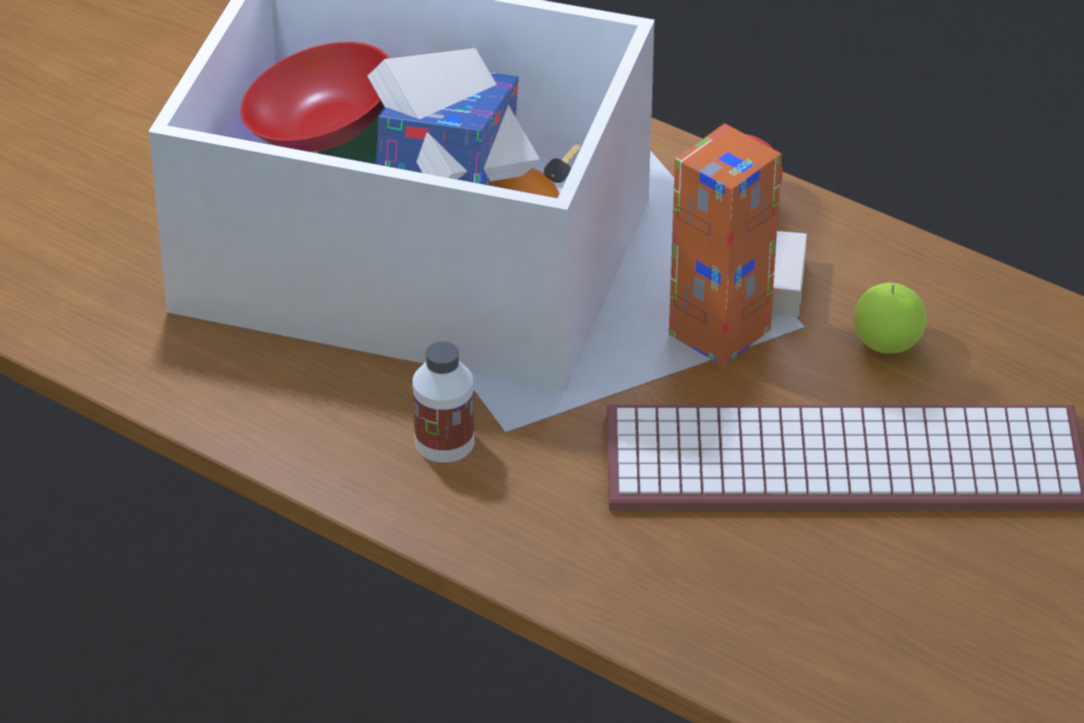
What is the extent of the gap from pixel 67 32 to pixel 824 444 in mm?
1008

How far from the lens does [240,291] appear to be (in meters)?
3.12

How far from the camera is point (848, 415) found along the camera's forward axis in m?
3.03

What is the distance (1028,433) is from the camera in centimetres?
301.5

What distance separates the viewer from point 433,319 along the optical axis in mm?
3070

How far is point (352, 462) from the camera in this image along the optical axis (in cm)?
301.0

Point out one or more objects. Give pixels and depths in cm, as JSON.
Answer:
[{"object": "box", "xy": [724, 243], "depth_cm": 301.0}, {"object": "bowl", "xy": [315, 97], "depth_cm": 317.9}]

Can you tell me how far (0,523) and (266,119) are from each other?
46.05 inches

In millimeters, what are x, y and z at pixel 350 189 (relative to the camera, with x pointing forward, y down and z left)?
(2993, -157, 175)

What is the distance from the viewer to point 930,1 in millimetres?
4996

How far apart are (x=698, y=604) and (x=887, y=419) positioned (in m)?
0.28

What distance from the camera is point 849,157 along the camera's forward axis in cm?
470.9

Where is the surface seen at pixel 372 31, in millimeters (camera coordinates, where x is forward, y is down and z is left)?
(3242, -325, 168)

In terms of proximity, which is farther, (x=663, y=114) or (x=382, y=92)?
(x=663, y=114)

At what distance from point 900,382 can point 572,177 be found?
38.2cm

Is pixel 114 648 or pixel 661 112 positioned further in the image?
pixel 661 112

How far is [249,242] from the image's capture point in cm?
307.3
